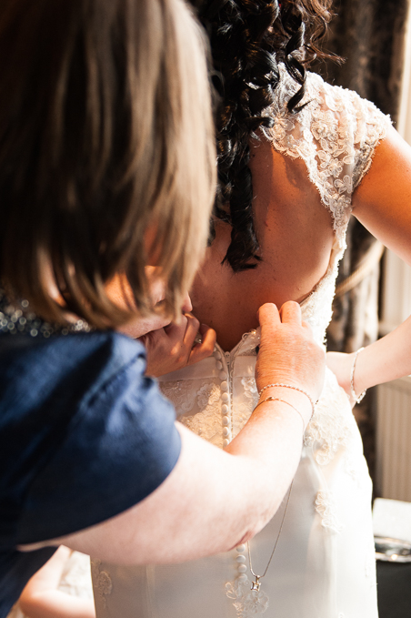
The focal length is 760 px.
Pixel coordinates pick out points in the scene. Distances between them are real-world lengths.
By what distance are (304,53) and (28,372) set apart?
781 mm

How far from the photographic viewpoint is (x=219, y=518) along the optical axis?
2.29 feet

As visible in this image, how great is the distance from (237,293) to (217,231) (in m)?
0.10

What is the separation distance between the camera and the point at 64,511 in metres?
0.60

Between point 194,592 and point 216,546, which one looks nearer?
point 216,546

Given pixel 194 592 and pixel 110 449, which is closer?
pixel 110 449

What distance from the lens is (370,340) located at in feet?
9.24

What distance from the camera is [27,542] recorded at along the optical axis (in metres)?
0.63

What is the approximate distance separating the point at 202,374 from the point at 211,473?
469 millimetres

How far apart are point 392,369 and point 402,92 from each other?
1.48m

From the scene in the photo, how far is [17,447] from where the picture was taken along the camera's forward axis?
0.58 metres

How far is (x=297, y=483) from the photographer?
3.62ft

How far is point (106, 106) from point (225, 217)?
20.8 inches

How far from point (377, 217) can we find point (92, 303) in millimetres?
623

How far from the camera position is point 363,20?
2585 mm

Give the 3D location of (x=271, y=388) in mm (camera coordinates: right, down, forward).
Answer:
(80, 96, 917)

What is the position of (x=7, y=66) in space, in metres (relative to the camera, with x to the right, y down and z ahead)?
(-0.15, -0.18, 0.59)

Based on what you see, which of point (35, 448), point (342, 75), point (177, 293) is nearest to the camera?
point (35, 448)

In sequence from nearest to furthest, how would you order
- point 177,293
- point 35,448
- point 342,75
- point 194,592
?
1. point 35,448
2. point 177,293
3. point 194,592
4. point 342,75

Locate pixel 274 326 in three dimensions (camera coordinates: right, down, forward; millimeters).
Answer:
(94, 24, 1042)

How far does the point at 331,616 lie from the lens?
112cm

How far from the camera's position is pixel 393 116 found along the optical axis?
257 cm

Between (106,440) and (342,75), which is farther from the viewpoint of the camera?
(342,75)
